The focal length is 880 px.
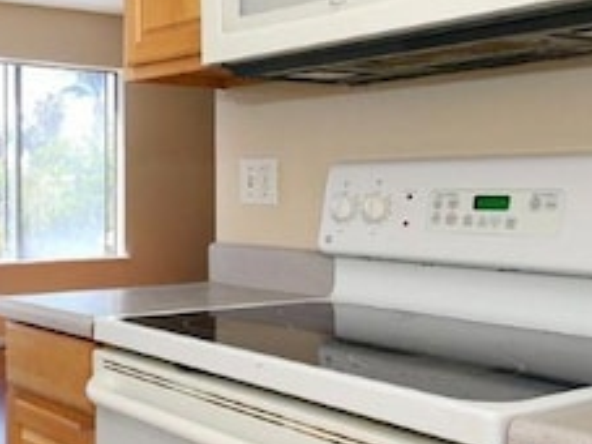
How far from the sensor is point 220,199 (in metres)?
2.12

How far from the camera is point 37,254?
233 inches

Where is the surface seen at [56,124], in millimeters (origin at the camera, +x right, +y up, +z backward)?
(-1693, 689, -5970)

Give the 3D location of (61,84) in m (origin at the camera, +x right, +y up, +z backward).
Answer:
(-1.66, 0.97, -5.99)

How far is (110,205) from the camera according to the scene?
631cm

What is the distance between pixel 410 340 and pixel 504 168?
0.36m

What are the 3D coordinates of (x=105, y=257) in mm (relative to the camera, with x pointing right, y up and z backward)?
(-1394, -256, -6264)

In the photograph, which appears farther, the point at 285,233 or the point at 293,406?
the point at 285,233

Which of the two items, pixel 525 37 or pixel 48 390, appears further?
pixel 48 390

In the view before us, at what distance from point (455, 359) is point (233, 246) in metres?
0.91

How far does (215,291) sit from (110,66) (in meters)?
4.58

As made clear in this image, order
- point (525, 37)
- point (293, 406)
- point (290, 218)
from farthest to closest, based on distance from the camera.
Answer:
point (290, 218), point (525, 37), point (293, 406)

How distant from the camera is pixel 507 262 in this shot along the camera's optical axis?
149 centimetres

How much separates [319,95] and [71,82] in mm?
4534

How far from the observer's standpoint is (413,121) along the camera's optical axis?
1742mm

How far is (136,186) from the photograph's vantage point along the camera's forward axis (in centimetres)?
638

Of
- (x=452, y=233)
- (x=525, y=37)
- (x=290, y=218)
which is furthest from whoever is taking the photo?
(x=290, y=218)

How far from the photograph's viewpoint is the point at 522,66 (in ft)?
5.18

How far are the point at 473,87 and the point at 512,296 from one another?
39cm

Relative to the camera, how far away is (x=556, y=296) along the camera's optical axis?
1.46 m

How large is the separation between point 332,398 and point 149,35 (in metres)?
1.02

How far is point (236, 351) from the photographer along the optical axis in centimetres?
119
